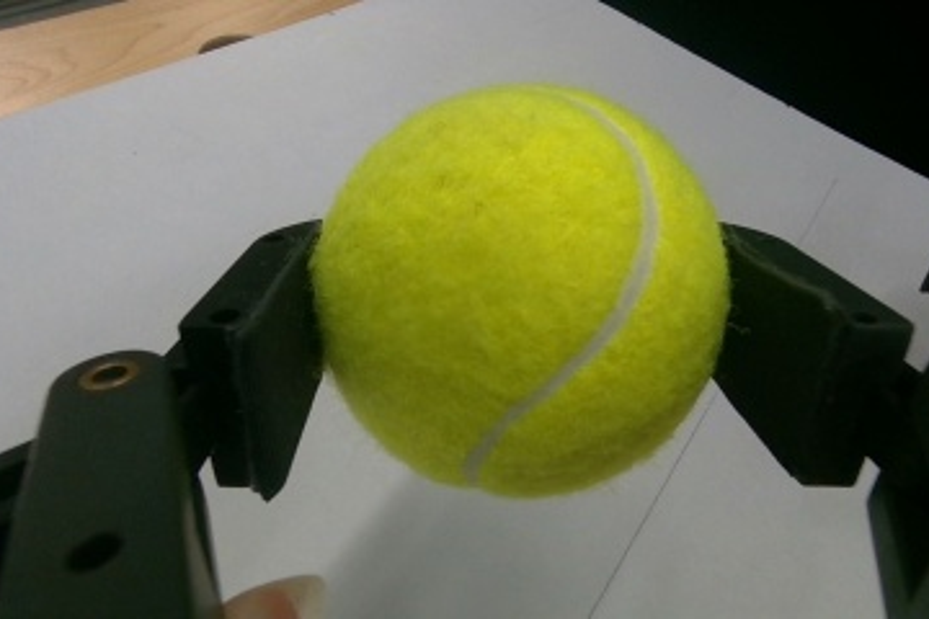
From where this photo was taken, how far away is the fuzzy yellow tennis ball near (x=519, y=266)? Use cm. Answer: 7.5 centimetres
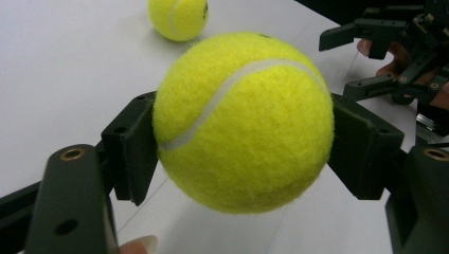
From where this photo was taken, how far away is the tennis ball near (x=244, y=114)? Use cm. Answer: 6.7 centimetres
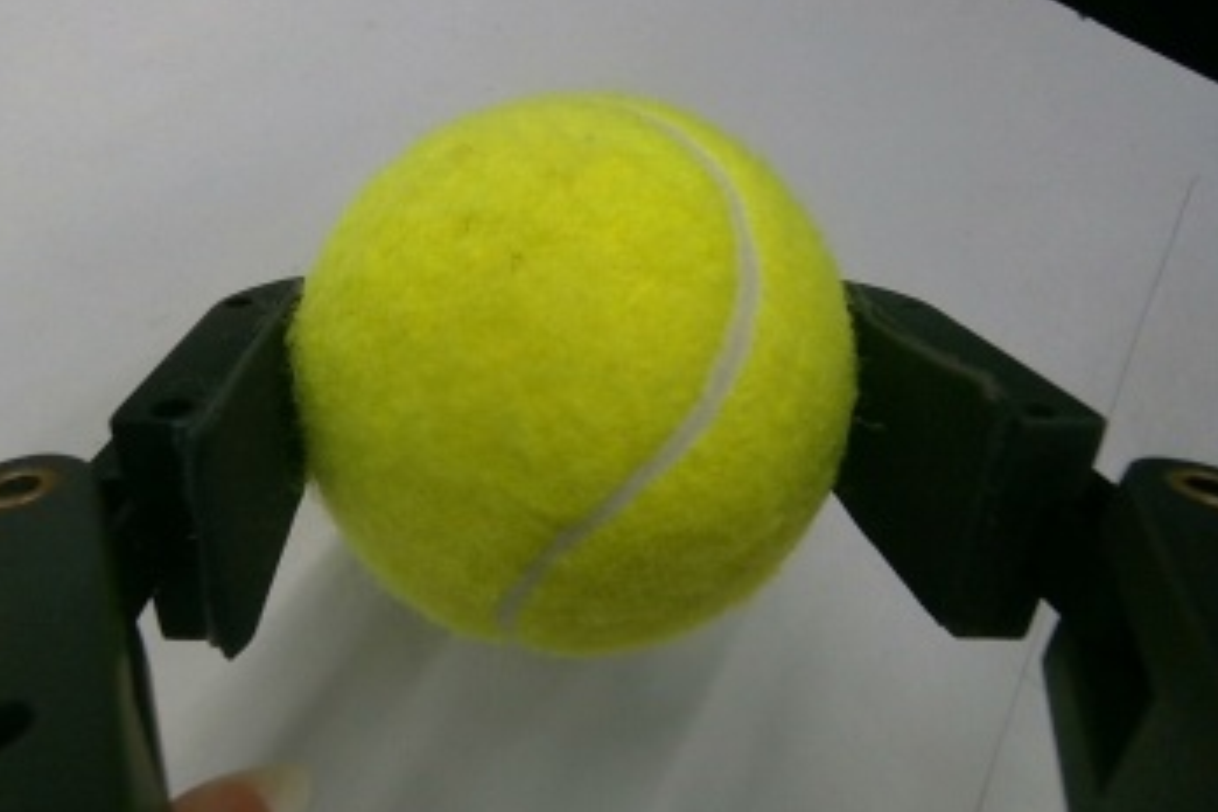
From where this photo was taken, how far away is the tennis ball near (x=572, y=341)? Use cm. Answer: 7.5 centimetres
